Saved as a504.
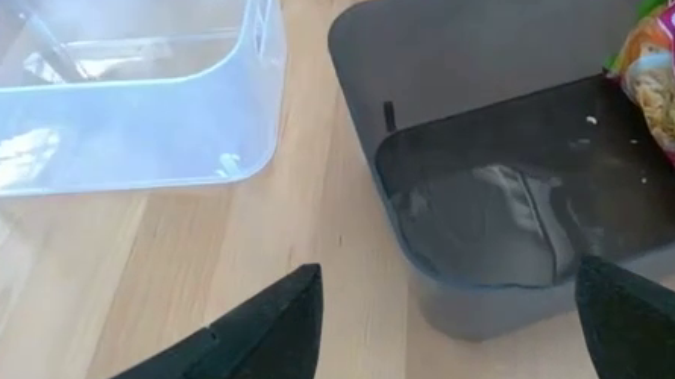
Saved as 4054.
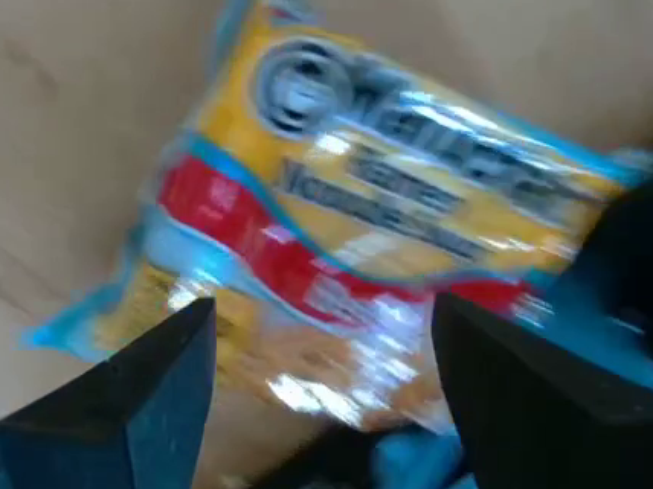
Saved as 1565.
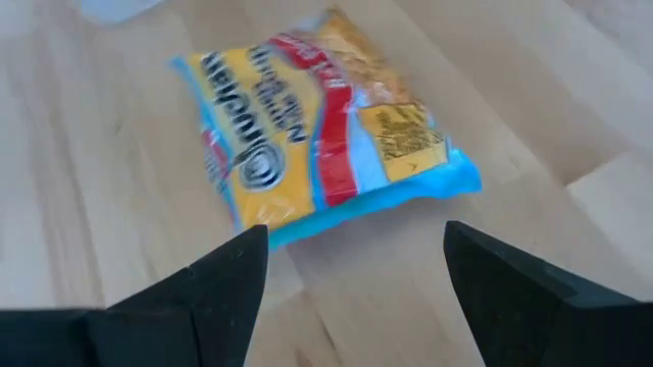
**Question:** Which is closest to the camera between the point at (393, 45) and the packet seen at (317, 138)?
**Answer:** packet seen at (317, 138)

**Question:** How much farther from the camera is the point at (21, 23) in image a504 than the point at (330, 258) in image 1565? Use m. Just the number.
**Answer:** 0.181

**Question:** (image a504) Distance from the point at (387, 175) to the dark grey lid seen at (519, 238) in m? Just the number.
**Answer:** 0.075

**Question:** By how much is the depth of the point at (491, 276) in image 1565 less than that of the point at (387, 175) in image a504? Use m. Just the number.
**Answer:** 0.180

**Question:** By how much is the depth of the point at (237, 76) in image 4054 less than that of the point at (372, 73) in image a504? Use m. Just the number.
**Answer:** 0.135

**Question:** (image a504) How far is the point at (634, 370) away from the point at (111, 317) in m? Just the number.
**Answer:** 0.227

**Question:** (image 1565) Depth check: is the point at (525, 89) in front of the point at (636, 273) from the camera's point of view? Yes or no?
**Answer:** no

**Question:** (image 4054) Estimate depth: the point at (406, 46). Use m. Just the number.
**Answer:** 0.138

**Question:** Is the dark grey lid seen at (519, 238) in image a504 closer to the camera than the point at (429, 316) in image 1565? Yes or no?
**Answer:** no

